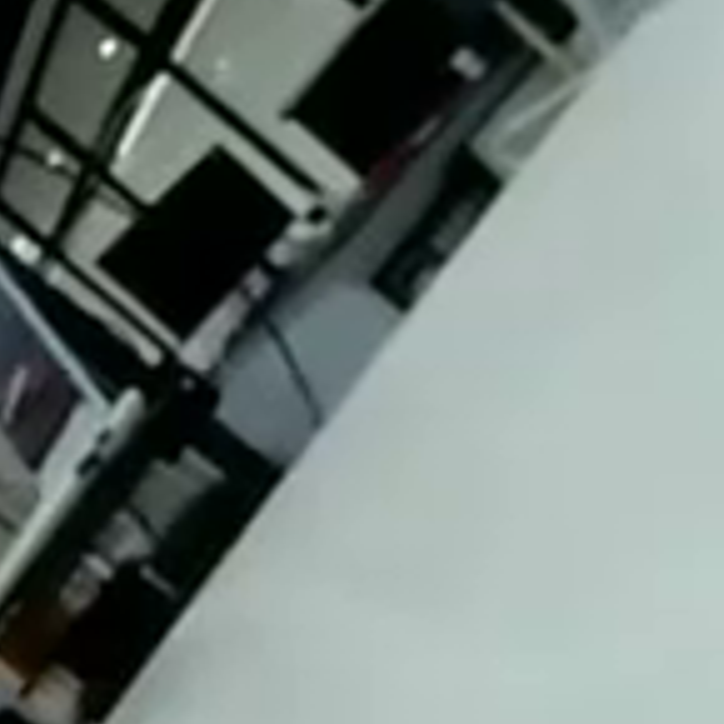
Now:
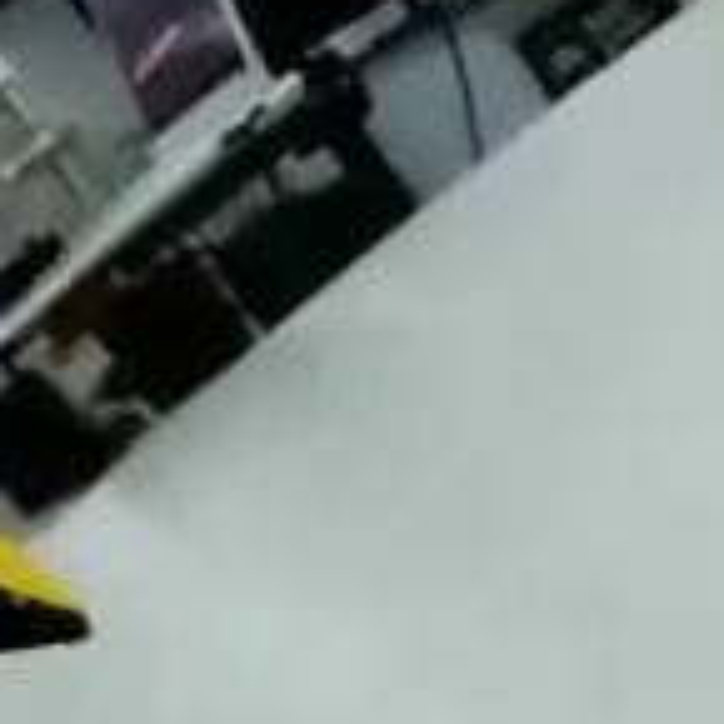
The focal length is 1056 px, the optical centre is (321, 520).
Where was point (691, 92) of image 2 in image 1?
[488, 301]
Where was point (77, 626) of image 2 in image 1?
moved
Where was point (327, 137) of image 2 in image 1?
[186, 437]
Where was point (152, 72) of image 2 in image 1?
[15, 416]
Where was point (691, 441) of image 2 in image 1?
[482, 652]
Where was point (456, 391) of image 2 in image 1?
[307, 657]
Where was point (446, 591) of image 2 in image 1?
out of view
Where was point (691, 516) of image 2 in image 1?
out of view
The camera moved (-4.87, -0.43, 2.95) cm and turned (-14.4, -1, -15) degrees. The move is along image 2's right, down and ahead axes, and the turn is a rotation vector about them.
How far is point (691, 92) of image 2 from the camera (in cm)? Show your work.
Match in image 1: (488, 301)
Lens distortion: too large to triangulate
Depth ≈ 53.6 cm
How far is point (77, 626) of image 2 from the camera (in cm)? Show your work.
Match in image 1: it moved, so can't triangulate
Depth ≈ 20.3 cm
